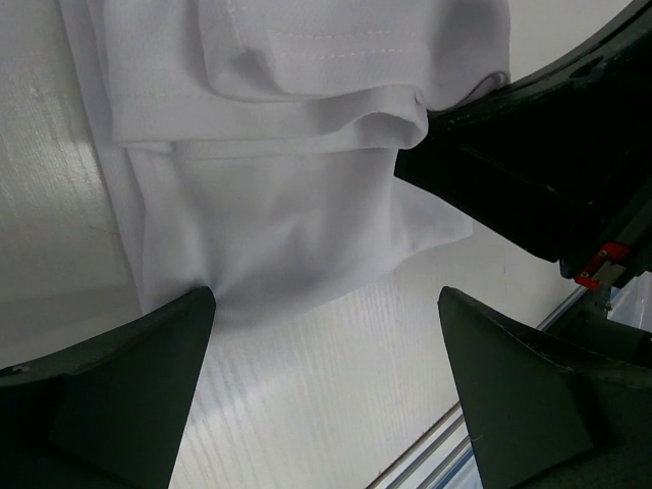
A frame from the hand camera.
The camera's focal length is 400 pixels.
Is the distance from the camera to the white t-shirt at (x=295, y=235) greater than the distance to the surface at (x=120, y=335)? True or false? true
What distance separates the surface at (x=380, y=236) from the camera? about 0.192m
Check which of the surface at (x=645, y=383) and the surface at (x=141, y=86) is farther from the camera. the surface at (x=141, y=86)
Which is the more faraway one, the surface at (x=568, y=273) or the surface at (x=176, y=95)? the surface at (x=568, y=273)
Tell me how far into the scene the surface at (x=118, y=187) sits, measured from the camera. about 0.130m
